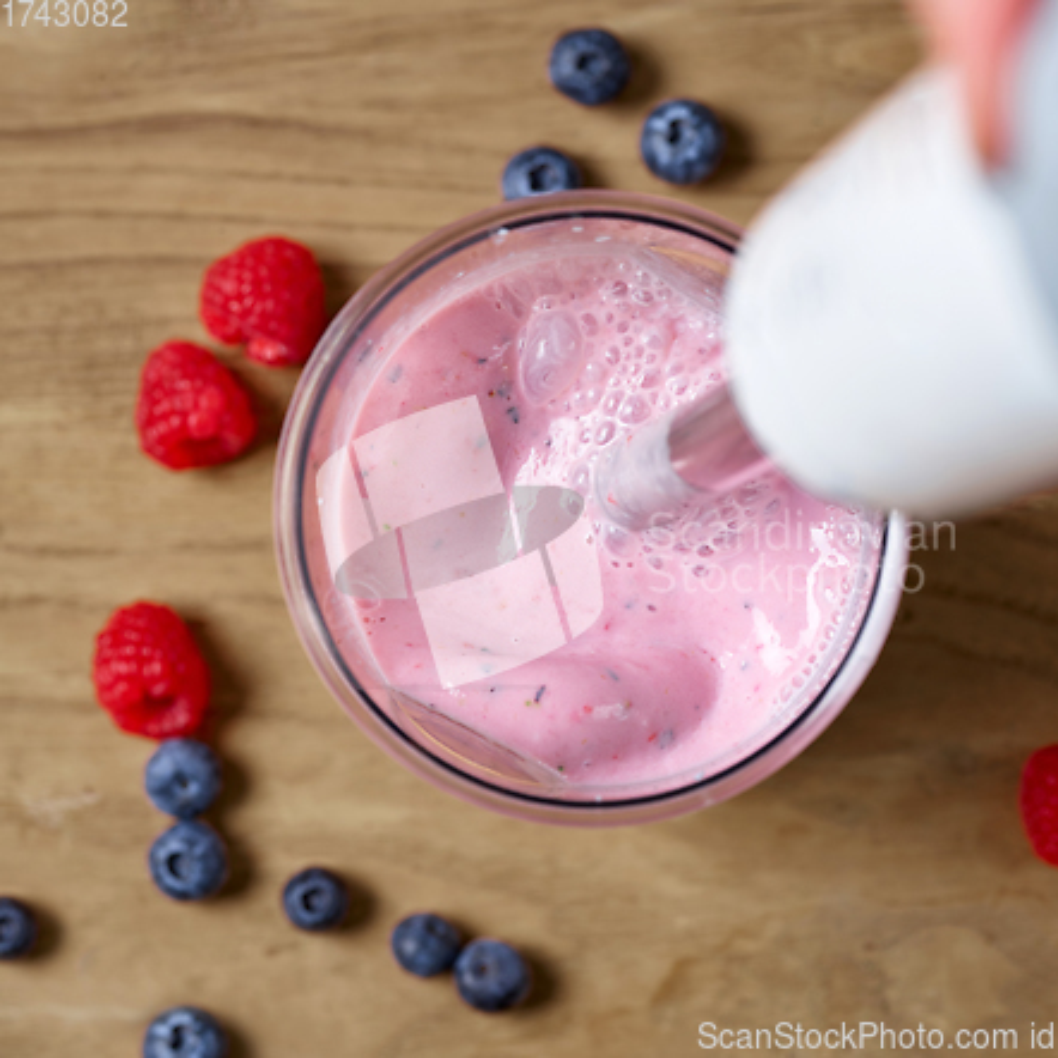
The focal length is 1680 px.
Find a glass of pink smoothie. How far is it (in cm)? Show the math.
Pixel: (525, 546)
Endpoints: (400, 259), (721, 795)
Size in the image = √((721 - 400)² + (795 - 259)²) = 625 px
Physical size ≈ 9.5 cm
Depth = focal length · physical size / size in the image = 1680 · 9.5 / 625 = 25.5 cm
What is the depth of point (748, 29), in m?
0.280
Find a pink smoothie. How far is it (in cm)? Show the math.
Pixel: (661, 590)
Endpoints: (503, 264), (714, 767)
Size in the image = √((714 - 503)² + (767 - 264)²) = 545 px
Physical size ≈ 8.3 cm
Depth = focal length · physical size / size in the image = 1680 · 8.3 / 545 = 25.6 cm
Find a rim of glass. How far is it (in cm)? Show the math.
Pixel: (302, 575)
Endpoints: (408, 250), (628, 819)
Size in the image = √((628 - 408)² + (819 - 250)²) = 610 px
Physical size ≈ 9.3 cm
Depth = focal length · physical size / size in the image = 1680 · 9.3 / 610 = 25.6 cm
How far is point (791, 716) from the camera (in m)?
0.251
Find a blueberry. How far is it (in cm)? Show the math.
Pixel: (683, 142)
Endpoints: (642, 132), (721, 151)
Size in the image = √((721 - 642)² + (151 - 132)²) = 81 px
Physical size ≈ 1.3 cm
Depth = focal length · physical size / size in the image = 1680 · 1.3 / 81 = 27.0 cm
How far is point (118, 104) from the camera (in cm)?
28.4
